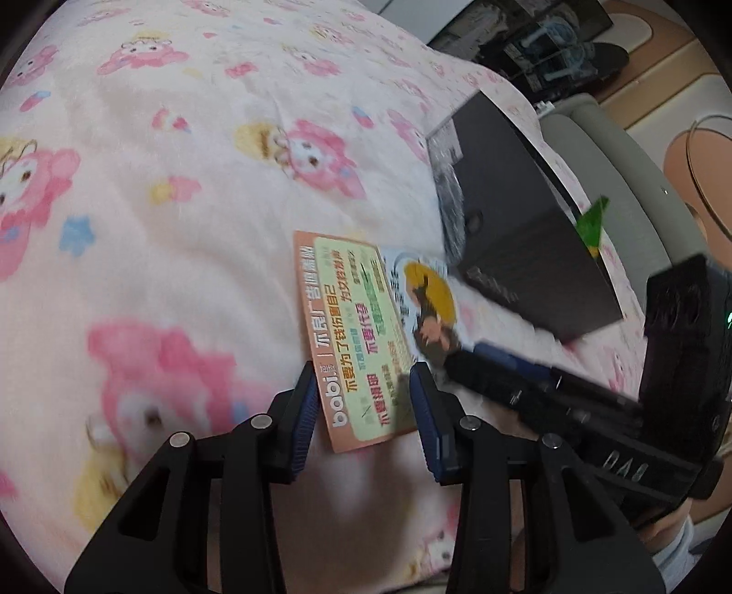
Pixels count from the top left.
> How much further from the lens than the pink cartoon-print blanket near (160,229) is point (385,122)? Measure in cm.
Around 15.7 cm
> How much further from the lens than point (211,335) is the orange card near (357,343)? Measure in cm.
Around 3.0 cm
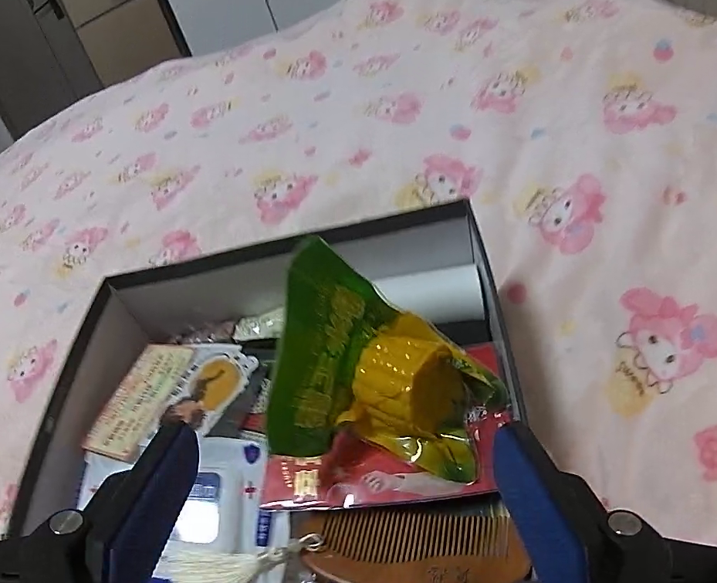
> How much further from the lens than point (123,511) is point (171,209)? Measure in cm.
Around 51.8 cm
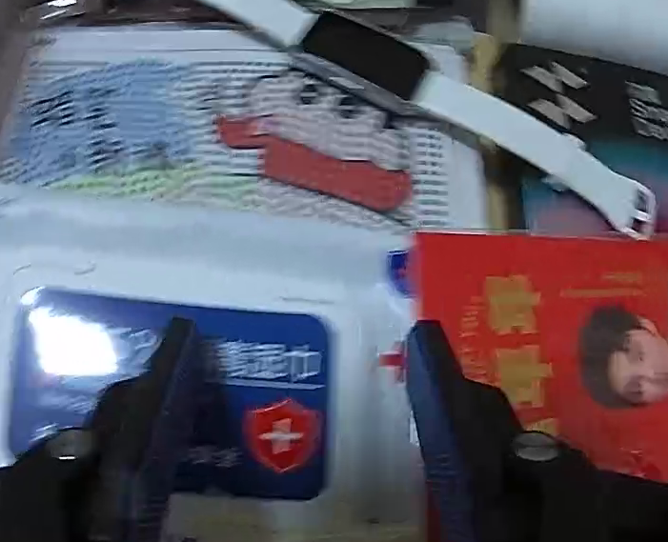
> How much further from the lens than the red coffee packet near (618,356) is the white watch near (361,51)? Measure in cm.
Around 3.7 cm
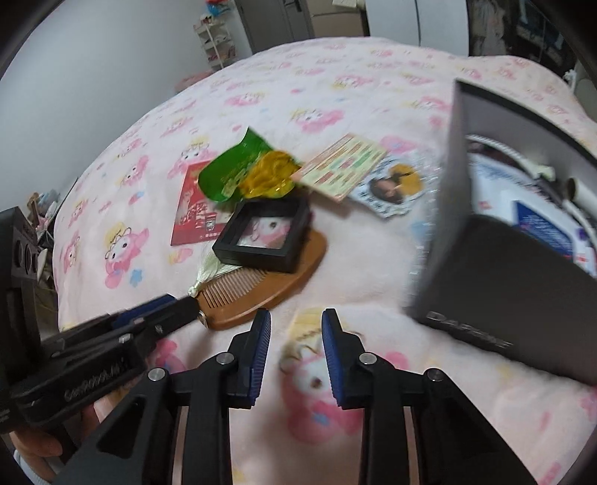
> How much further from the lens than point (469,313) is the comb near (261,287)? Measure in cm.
Around 7.1 cm
